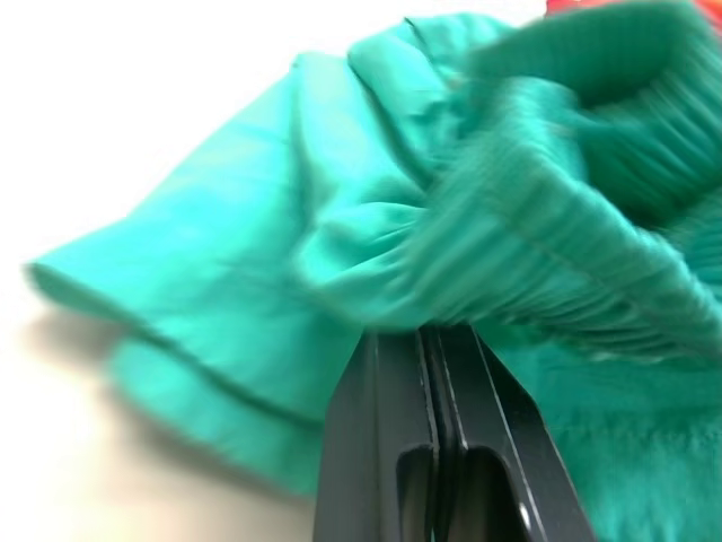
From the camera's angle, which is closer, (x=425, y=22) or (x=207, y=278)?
(x=207, y=278)

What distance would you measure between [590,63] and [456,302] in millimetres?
40

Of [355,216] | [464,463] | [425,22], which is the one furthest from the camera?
[425,22]

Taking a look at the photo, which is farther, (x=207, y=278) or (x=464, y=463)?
(x=207, y=278)

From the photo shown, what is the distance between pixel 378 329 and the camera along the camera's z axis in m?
0.07

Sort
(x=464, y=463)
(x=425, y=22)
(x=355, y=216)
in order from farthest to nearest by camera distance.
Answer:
1. (x=425, y=22)
2. (x=355, y=216)
3. (x=464, y=463)

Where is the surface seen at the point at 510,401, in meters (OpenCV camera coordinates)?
(0.021, 0.019, 0.062)

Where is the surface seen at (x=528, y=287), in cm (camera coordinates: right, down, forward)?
(2.4, 0.2, 6.2)

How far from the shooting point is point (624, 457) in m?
0.09

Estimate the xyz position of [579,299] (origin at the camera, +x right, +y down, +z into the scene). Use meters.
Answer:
(0.031, 0.004, 0.062)

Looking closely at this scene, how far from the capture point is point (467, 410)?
61 millimetres

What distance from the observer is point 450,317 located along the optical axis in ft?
0.22

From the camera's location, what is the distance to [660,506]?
8.1cm

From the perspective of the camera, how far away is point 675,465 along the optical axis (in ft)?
0.27

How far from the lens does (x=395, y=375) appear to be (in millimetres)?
64

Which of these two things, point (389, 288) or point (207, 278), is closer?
point (389, 288)

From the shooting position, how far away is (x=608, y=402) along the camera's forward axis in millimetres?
86

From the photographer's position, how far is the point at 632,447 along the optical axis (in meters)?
0.09

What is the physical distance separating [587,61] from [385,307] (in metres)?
0.05

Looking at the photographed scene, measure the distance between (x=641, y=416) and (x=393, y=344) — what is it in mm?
57

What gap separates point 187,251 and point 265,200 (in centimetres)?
2.3

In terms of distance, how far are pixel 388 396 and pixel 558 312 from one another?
0.03 meters
